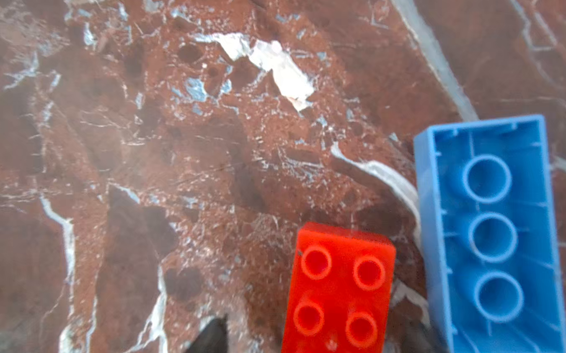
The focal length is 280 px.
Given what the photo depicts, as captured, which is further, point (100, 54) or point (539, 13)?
point (100, 54)

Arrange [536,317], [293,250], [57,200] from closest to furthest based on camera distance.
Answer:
[536,317] < [293,250] < [57,200]

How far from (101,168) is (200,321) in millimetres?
74

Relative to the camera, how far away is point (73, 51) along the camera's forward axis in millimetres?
135

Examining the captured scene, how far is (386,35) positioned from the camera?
104 mm

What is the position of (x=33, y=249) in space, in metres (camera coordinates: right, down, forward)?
(-0.109, 0.030, 0.138)

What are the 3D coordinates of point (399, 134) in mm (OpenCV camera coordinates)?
(45, -15, 103)

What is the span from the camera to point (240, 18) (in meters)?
0.117

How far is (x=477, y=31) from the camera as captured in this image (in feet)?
0.318

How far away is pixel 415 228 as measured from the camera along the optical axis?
10.1 cm

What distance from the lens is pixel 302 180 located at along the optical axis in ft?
0.365

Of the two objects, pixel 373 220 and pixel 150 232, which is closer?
pixel 373 220

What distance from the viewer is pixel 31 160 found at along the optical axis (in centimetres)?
13.9

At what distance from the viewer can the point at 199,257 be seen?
0.120 m

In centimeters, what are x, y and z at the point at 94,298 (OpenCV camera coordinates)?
(-8.0, 4.9, 13.1)

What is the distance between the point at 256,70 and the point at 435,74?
0.229 ft

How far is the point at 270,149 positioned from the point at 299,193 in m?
0.020

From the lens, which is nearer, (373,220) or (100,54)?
(373,220)

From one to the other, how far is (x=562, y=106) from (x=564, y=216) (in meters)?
0.037

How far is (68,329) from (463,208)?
16.5 cm

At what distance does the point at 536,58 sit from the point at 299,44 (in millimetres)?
87

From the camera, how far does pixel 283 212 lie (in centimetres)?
11.3

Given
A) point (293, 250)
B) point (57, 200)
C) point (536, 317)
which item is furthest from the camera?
point (57, 200)
